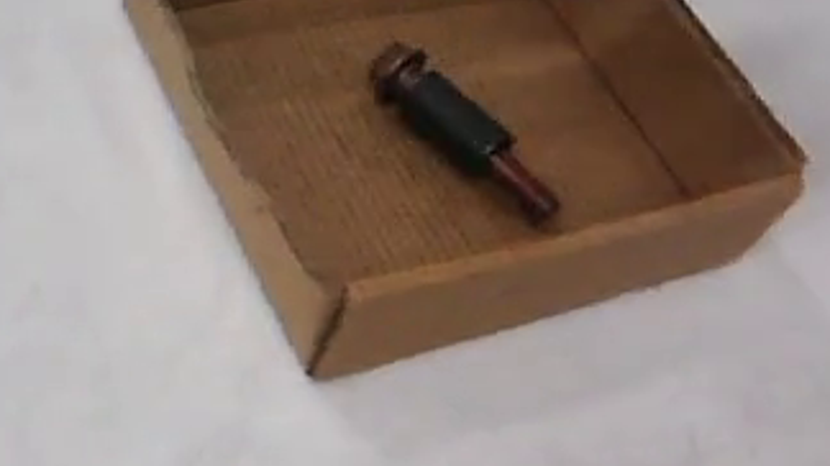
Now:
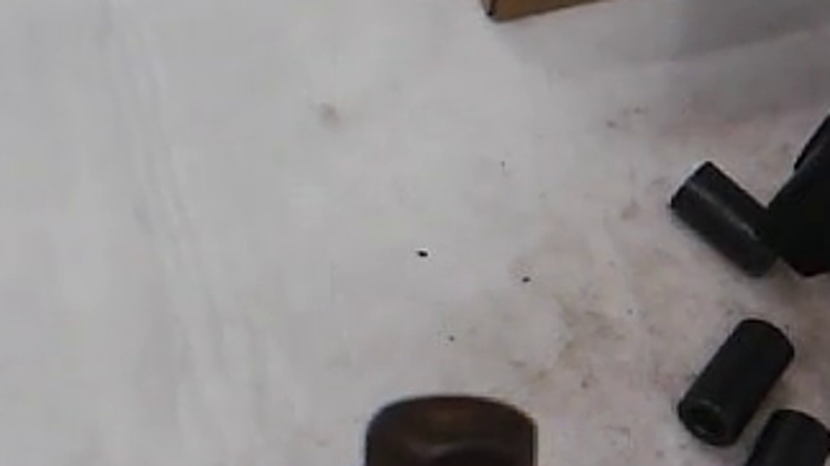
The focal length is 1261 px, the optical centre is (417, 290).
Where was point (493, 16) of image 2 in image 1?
[313, 375]
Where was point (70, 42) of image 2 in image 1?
out of view
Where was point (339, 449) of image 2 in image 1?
out of view
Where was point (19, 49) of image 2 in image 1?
out of view
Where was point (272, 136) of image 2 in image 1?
out of view
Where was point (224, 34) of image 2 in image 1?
out of view
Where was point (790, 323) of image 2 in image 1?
out of view
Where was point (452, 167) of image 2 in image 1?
out of view
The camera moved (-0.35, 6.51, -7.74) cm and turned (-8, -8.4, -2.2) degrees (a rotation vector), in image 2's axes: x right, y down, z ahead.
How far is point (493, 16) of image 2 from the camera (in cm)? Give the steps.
Same point in image 1: (313, 375)
Lens distortion: small
Corrected for the turn = (313, 375) rotated by (8, 8.4, 2.2) degrees = (499, 198)
Shift in y = 198 - 16 = 182 px
Pixels from centre = 198 - 290 = -92 px
Depth = (focal length × move down - pixels from centre × move ahead) / shift = (1261 × 6.51 - (-92) × (-7.74)) / 182 = (8209.11 - 712.08) / 182 = 7497.03 / 182 = 41.2 cm
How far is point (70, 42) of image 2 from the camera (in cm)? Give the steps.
Same point in image 1: out of view, so can't triangulate
Estimated depth ≈ 38.1 cm
